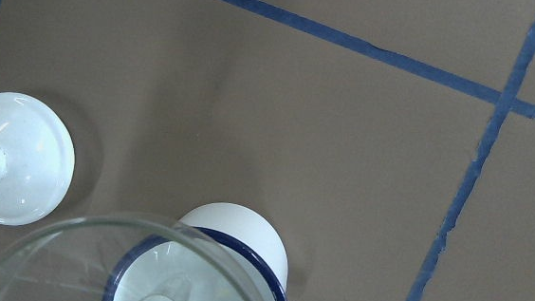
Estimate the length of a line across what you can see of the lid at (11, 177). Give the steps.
Physical size ≈ 10.6 cm
Edges: (11, 93), (11, 224)
Size in pixels = 224 - 93 = 131 px
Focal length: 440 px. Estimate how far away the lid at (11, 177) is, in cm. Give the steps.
Distance from the camera = focal length × physical size / size in pixels = 440 × 10.6 / 131 = 35.6 cm
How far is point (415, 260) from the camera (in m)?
0.328
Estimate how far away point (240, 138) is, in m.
0.342
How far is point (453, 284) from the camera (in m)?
0.325
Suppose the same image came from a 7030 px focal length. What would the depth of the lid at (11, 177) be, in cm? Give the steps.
Distance from the camera = focal length × physical size / size in pixels = 7030 × 10.6 / 131 = 568.8 cm
